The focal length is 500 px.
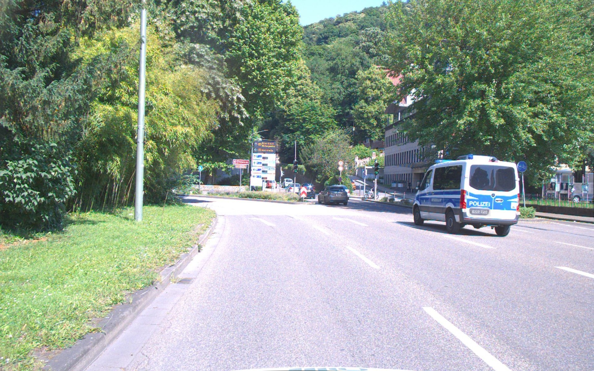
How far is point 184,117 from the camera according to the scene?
23903 millimetres

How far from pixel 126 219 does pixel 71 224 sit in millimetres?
2361

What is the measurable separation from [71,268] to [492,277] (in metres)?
6.62

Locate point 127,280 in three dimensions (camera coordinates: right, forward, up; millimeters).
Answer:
(-2277, 6533, -1219)

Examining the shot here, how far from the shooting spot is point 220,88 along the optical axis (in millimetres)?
32470

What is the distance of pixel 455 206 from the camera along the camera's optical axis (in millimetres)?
16283

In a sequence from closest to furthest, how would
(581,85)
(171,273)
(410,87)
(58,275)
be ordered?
(58,275) → (171,273) → (581,85) → (410,87)

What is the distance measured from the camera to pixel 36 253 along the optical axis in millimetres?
8489

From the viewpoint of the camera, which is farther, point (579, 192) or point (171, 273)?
point (579, 192)

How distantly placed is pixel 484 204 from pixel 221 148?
166 ft

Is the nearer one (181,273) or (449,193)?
(181,273)

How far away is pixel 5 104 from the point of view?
8.72 m

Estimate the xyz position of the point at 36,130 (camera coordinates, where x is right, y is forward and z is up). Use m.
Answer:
(-5.52, 10.38, 1.04)

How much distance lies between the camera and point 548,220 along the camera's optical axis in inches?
1089

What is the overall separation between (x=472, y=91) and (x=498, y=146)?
4731mm

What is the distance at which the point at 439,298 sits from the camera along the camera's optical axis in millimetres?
6683

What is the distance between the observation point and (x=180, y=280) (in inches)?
306

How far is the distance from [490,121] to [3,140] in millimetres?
22342

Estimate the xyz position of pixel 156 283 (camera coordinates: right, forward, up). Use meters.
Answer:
(-1.91, 6.54, -1.26)

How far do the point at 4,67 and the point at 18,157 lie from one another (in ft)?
6.48

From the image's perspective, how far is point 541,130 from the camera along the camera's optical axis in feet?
86.4

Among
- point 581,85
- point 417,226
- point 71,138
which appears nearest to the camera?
point 71,138
